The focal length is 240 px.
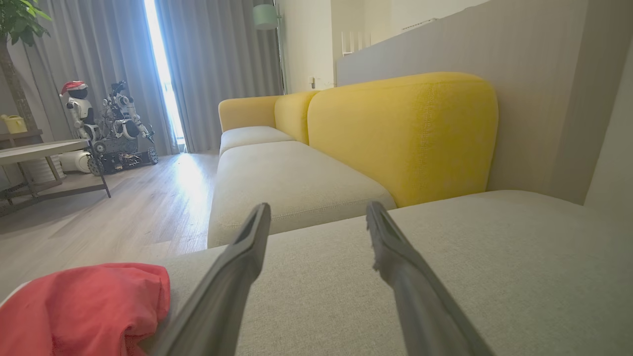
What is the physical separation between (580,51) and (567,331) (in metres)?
0.680

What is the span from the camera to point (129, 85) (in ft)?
9.853

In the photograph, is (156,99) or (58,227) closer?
(58,227)

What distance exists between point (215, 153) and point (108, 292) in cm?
328.3

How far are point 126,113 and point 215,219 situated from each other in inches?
118.14

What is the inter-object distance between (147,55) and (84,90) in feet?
2.751

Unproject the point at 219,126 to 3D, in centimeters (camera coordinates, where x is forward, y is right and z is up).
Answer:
(349.8, -140.6, 90.4)

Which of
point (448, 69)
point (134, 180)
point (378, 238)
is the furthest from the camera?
point (134, 180)

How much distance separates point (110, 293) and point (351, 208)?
572 millimetres

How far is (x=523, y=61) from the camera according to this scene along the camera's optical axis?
66.3 cm

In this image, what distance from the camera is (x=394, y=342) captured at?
0.818ft

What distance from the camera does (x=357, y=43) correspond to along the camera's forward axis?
180.2 cm

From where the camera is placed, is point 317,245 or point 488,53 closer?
point 317,245

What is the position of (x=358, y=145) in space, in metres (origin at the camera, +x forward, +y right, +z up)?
(1.012, 0.176, 0.183)

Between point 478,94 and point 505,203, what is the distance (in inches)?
13.29

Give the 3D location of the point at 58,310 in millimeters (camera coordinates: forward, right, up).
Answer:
(197, -226, -106)

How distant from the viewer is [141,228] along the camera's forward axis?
4.430 feet

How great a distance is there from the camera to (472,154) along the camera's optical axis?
732mm

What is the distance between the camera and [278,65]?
351.8cm

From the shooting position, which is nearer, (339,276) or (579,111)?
(339,276)

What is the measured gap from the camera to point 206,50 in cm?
317.8

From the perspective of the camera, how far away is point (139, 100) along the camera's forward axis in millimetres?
3083

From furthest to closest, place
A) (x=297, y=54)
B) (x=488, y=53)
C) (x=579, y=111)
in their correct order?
(x=297, y=54), (x=488, y=53), (x=579, y=111)
